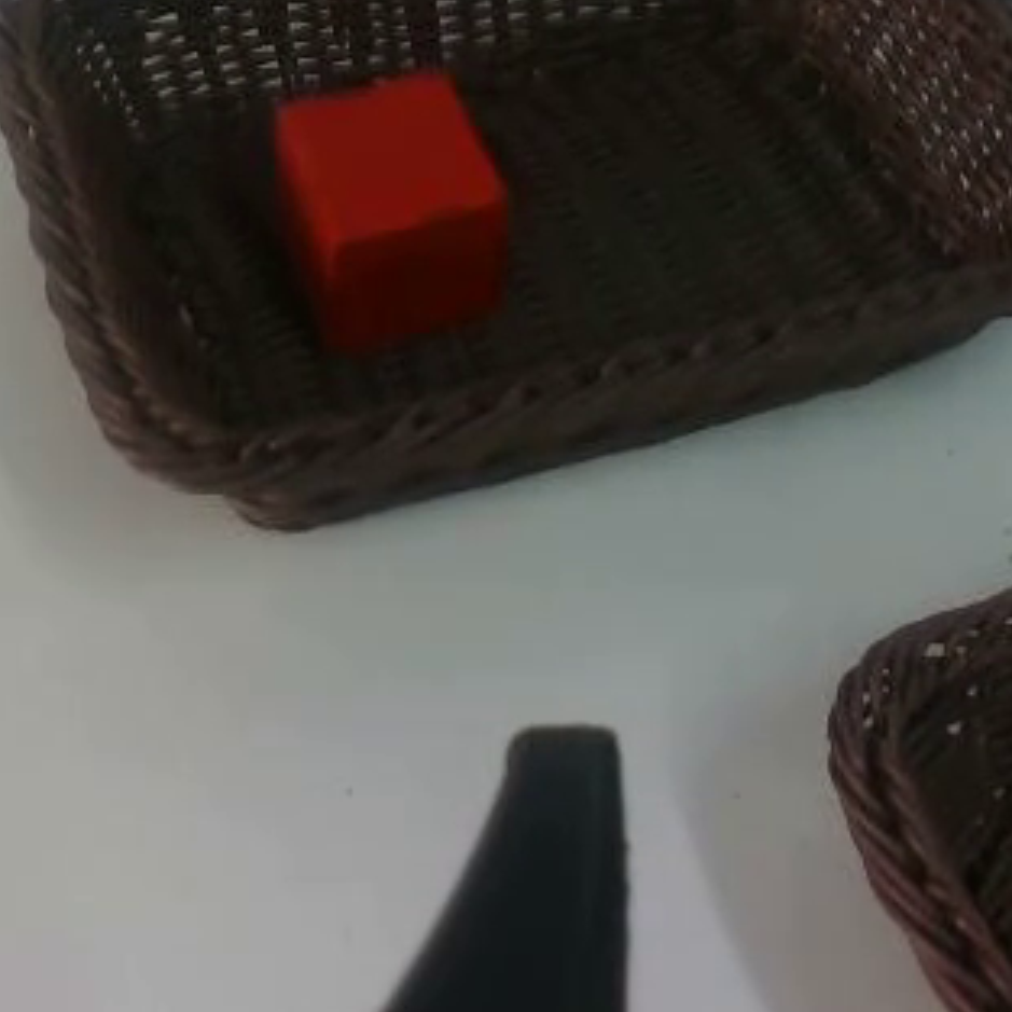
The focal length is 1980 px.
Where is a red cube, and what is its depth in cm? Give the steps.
Position in the image: (396, 202)
Edges: (366, 90), (426, 331)
Apparent span = sqrt((426 - 366)^2 + (331 - 90)^2) = 248 px
True span: about 6.8 cm
Distance = focal length * true span / apparent span = 1980 * 6.8 / 248 = 54.3 cm
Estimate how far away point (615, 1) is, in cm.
62.4
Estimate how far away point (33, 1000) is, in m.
0.445
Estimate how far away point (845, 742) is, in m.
0.434
